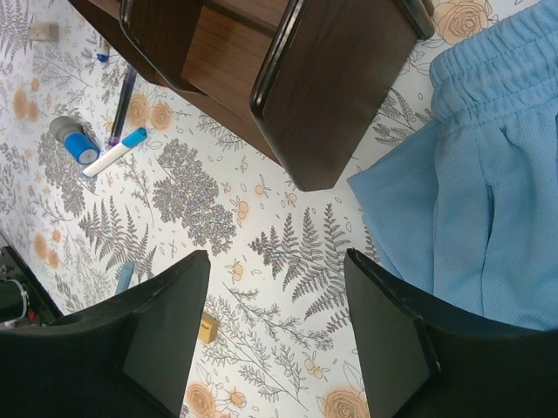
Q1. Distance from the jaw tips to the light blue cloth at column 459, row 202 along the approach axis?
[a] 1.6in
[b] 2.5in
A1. a

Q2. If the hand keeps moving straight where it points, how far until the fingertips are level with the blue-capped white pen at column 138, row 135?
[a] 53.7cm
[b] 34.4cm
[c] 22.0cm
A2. c

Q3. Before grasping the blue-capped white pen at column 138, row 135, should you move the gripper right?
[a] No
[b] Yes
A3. a

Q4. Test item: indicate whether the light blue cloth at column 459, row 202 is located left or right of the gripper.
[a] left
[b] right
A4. b

